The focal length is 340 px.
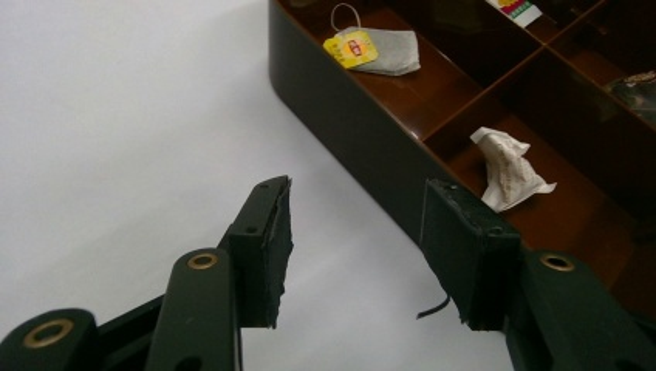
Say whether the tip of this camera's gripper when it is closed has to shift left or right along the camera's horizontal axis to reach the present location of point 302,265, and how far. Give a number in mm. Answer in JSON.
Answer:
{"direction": "left", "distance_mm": 23}

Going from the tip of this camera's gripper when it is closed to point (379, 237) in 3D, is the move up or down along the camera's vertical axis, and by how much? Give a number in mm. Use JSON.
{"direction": "down", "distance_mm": 21}

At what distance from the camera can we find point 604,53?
0.272m

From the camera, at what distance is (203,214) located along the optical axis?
17.4 centimetres

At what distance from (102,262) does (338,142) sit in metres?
0.129

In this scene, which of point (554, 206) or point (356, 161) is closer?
point (356, 161)

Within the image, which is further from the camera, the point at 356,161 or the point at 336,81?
the point at 356,161

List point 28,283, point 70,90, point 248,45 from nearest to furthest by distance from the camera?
point 28,283, point 70,90, point 248,45

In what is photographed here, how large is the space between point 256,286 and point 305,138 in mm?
139

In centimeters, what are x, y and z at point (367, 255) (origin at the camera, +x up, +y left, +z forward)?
(-3.7, -2.1, 17.8)

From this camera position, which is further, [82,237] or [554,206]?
[554,206]

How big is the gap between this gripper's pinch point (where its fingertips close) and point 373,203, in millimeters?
79

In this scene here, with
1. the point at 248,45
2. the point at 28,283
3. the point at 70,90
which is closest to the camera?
the point at 28,283

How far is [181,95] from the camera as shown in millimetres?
203

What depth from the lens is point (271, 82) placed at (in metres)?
0.214

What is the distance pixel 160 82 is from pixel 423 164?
16.5 centimetres

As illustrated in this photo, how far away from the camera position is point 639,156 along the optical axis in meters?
0.188

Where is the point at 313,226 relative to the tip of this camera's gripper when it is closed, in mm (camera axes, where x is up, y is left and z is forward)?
(-14, 18, 67)

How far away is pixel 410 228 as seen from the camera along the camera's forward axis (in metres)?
0.176

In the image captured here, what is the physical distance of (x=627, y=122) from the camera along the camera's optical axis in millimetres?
184

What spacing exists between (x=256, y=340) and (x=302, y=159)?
98mm

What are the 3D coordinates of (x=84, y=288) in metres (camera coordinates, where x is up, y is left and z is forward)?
(-0.047, 0.111, 0.151)

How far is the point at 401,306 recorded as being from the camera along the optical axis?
16.9 cm

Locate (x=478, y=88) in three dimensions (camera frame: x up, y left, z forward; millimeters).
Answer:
(69, -107, 237)

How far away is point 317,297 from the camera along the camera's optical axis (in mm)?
165

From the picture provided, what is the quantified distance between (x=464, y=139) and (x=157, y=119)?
0.613 feet

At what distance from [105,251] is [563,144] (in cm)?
27.1
